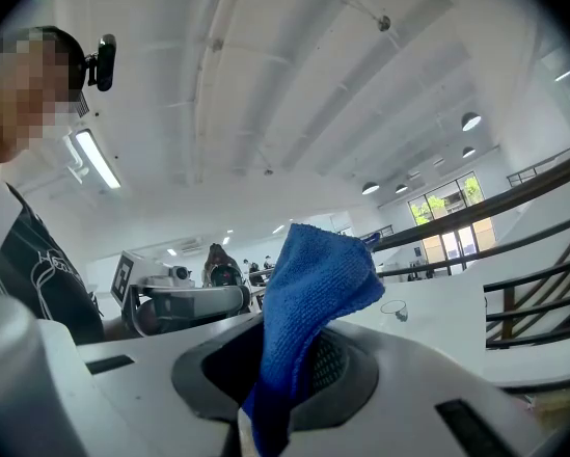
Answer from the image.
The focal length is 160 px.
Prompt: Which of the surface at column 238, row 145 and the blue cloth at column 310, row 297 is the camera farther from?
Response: The surface at column 238, row 145

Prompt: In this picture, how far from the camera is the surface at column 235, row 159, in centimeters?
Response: 379.0 centimeters

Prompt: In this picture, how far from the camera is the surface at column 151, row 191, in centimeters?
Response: 330.1 centimeters

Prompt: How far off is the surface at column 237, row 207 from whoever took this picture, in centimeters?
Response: 445.9 centimeters

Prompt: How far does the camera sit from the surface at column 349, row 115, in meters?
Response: 3.583 meters

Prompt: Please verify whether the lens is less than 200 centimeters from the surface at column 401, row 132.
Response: No

